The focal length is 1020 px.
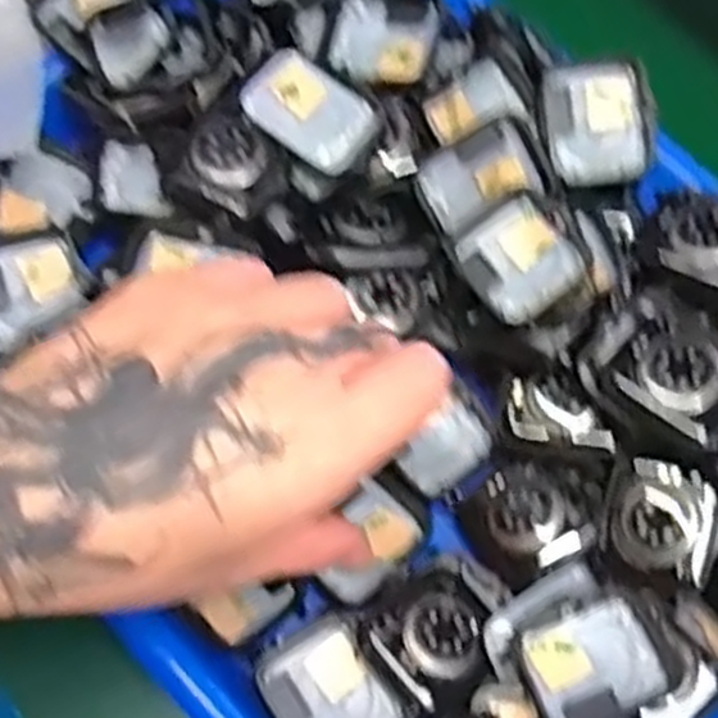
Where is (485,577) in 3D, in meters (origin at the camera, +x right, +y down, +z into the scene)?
(0.040, 0.070, 0.318)

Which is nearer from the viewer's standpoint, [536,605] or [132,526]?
[132,526]

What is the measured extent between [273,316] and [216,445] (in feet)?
0.138

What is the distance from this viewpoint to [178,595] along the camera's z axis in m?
0.261

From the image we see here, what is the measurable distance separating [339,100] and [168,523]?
0.567ft

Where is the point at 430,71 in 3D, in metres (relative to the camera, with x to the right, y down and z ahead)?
(0.025, -0.098, 0.361)

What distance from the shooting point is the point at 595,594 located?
0.301 meters

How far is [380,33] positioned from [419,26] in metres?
0.015

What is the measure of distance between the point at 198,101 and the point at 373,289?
0.305 feet

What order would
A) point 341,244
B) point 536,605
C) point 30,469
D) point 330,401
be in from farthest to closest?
point 341,244 → point 536,605 → point 330,401 → point 30,469

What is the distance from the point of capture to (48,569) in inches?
9.33

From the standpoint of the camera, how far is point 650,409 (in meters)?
0.303

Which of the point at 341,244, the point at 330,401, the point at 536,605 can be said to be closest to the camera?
the point at 330,401

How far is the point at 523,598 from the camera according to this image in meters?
0.296

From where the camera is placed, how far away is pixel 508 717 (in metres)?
0.289

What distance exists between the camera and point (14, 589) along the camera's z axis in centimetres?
23.7

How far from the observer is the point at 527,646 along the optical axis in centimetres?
29.8

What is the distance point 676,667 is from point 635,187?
0.534ft

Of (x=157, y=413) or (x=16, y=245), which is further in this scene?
(x=16, y=245)

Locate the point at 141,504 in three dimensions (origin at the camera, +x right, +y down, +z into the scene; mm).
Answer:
(-52, 35, 242)

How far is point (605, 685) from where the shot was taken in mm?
288

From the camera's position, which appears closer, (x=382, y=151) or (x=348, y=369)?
(x=348, y=369)

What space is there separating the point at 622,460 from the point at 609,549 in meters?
0.029
